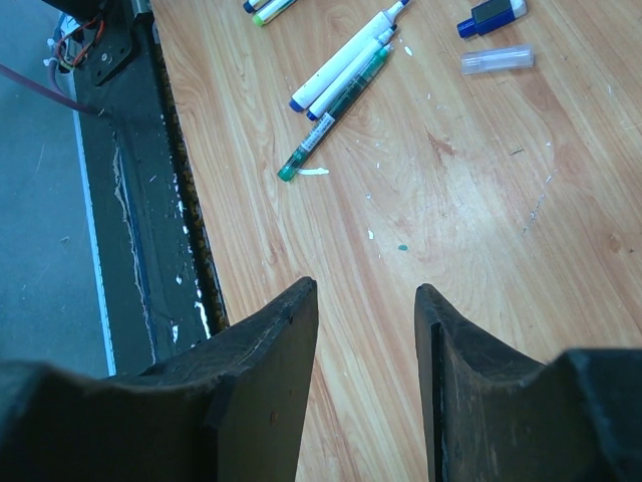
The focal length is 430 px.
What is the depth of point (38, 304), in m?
0.456
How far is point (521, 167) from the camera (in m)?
0.243
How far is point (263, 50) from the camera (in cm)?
35.3
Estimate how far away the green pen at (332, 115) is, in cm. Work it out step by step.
True size: about 12.1 cm
Edges: (281, 179), (390, 44)
Size in the image = sqrt((390 - 281)^2 + (179 - 44)^2) = 174 px
Depth = focal length * true size / size in the image = 430 * 12.1 / 174 = 29.9 cm
